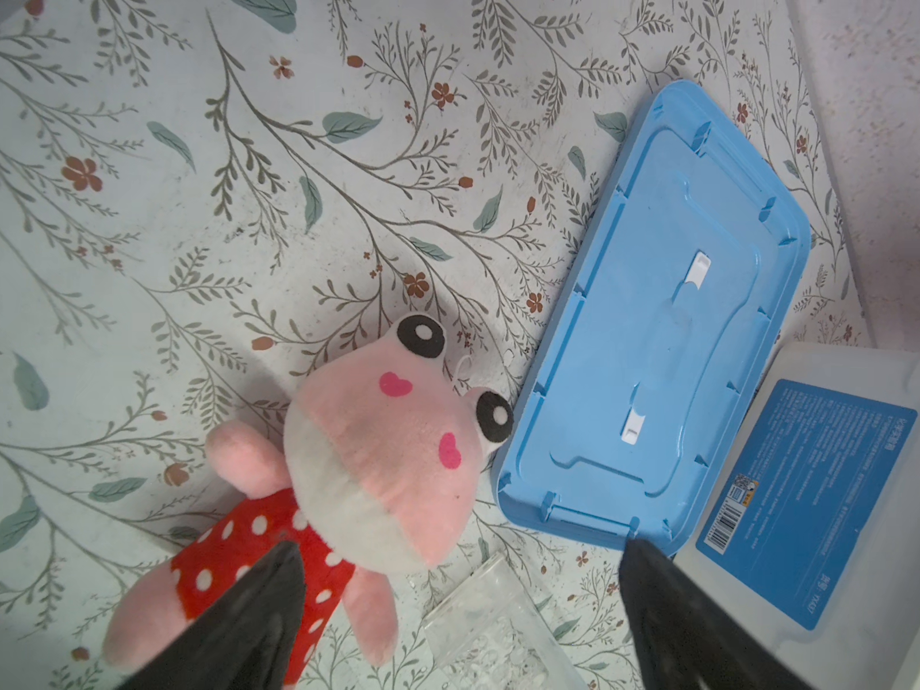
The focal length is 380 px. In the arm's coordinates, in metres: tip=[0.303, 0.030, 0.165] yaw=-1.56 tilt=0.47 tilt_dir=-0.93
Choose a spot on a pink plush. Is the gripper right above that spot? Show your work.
Pink plush: pixel (367, 492)
Spot straight below the gripper: (389, 428)
Gap right in the image: about -0.011 m
Gap up in the image: about -0.025 m
Image right, in the arm's axes = (cos(yaw), sin(yaw)) = (cos(-1.56), sin(-1.56)) = (0.011, -1.000)
Image up, in the arm's axes = (-sin(yaw), cos(yaw)) = (1.000, 0.011)
Move = gap right * image right + gap up * image up = -0.011 * (0.011, -1.000) + (-0.025) * (1.000, 0.011) = (-0.025, 0.011) m
New position = tip + move = (0.303, 0.030) + (-0.025, 0.011) = (0.278, 0.041) m
Distance to move = sqrt((-0.025)^2 + 0.011^2) = 0.027 m
Lined up (within 0.02 m)? 0.027 >= 0.02, so no
